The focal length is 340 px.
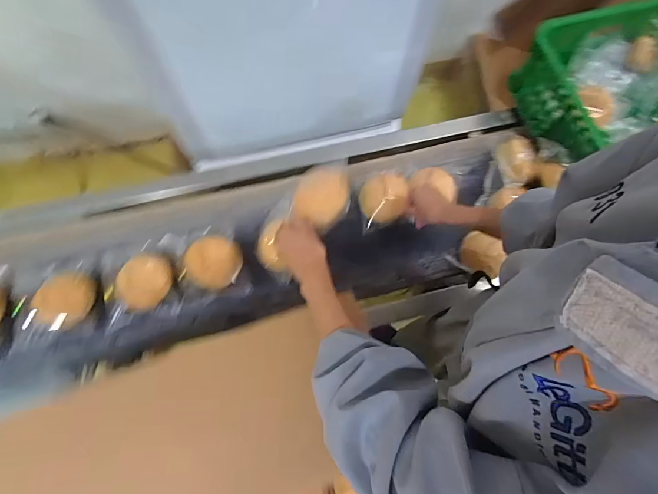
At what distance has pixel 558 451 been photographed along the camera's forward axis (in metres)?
0.215

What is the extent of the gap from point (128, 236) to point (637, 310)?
2.553ft

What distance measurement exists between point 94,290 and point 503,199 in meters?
0.814

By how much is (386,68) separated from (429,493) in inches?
39.18

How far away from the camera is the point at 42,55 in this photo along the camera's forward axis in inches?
46.95

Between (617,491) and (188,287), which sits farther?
(188,287)

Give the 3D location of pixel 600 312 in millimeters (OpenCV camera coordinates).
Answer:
(93, 22, 118)

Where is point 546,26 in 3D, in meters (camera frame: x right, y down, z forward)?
(0.451, -0.456, 0.712)

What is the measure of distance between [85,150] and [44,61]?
1.462ft

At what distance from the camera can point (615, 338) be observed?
11.4 centimetres

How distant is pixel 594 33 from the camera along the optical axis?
29.85 inches

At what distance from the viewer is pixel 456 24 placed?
57.64 inches

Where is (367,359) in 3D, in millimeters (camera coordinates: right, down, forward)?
(41, 120, 367)

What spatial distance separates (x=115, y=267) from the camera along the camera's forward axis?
0.681 m

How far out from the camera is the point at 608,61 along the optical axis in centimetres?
76.1

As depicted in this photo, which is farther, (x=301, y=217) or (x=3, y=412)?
(x=3, y=412)

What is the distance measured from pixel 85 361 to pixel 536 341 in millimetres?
742

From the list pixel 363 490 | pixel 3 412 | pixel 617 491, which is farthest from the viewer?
pixel 3 412

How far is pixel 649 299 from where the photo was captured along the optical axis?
0.105 m

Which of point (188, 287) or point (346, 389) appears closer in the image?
point (346, 389)

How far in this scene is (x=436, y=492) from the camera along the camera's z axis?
246 millimetres

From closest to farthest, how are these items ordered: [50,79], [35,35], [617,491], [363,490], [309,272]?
[617,491], [363,490], [309,272], [35,35], [50,79]

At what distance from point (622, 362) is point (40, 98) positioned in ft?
5.991
